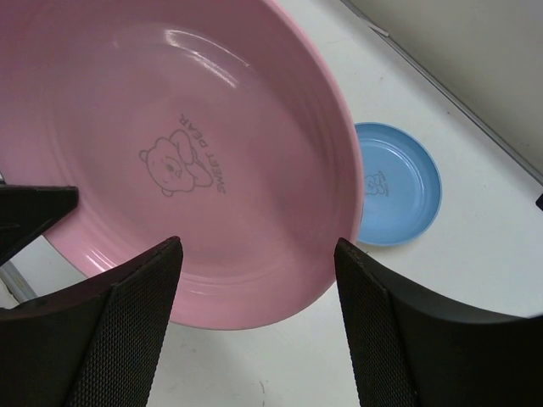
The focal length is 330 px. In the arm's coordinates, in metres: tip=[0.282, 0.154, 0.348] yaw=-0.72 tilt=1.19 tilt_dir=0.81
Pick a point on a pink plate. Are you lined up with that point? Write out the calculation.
Pink plate: at (195, 119)
Going straight down, the gripper lands at: (252, 261)
Error right in the picture ~ -0.033 m
Error up in the picture ~ 0.068 m
Picture right, in the arm's axes = (cos(yaw), sin(yaw)) = (cos(-0.72), sin(-0.72)) = (0.752, -0.659)
Picture up, in the arm's axes = (-sin(yaw), cos(yaw)) = (0.659, 0.752)
Move = error right * picture right + error up * picture up = -0.033 * (0.752, -0.659) + 0.068 * (0.659, 0.752) = (0.020, 0.073) m
Goal = tip + move = (0.282, 0.154) + (0.020, 0.073) = (0.302, 0.227) m
Distance to move = sqrt(0.020**2 + 0.073**2) = 0.076 m
Lined up (within 0.02 m)? 0.076 >= 0.02, so no
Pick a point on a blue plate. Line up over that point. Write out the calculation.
Blue plate: at (402, 199)
Going straight down, the gripper lands at: (252, 261)
Error right in the picture ~ 0.245 m
Error up in the picture ~ 0.141 m
Picture right, in the arm's axes = (cos(yaw), sin(yaw)) = (cos(-0.72), sin(-0.72)) = (0.752, -0.659)
Picture up, in the arm's axes = (-sin(yaw), cos(yaw)) = (0.659, 0.752)
Move = error right * picture right + error up * picture up = 0.245 * (0.752, -0.659) + 0.141 * (0.659, 0.752) = (0.277, -0.055) m
Goal = tip + move = (0.282, 0.154) + (0.277, -0.055) = (0.559, 0.099) m
Distance to move = sqrt(0.277**2 + (-0.055)**2) = 0.282 m
Lined up before moving (within 0.02 m)? 0.282 >= 0.02, so no
